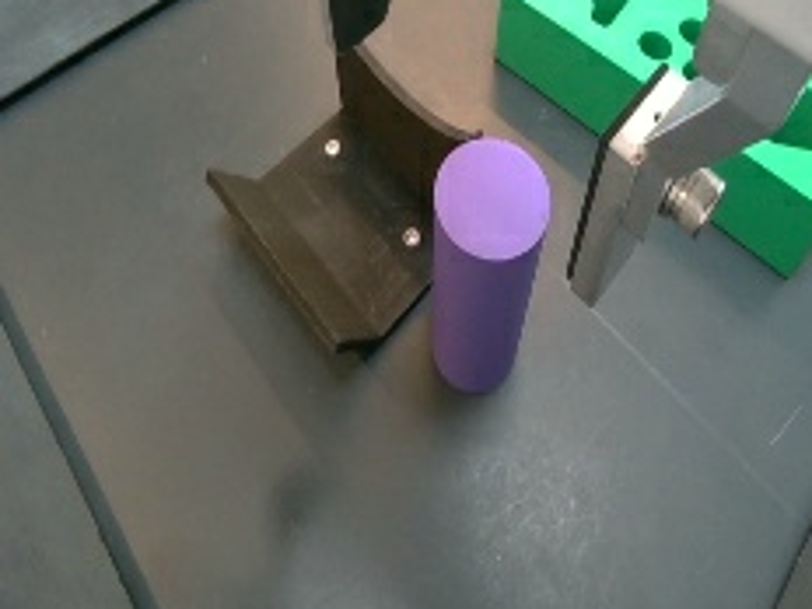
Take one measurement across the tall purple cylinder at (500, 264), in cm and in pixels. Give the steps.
Actual size ≈ 4.4 cm
Opposite edges: (435, 264), (537, 264)
Apparent size = 537 - 435 = 102 px
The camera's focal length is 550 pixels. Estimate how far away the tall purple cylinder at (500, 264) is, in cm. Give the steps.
Distance = focal length * actual size / apparent size = 550 * 4.4 / 102 = 23.7 cm
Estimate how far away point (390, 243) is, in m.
0.333
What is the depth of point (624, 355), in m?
0.311
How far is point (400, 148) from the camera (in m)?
0.342
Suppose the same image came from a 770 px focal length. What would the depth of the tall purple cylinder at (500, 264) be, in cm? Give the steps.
Distance = focal length * actual size / apparent size = 770 * 4.4 / 102 = 33.2 cm
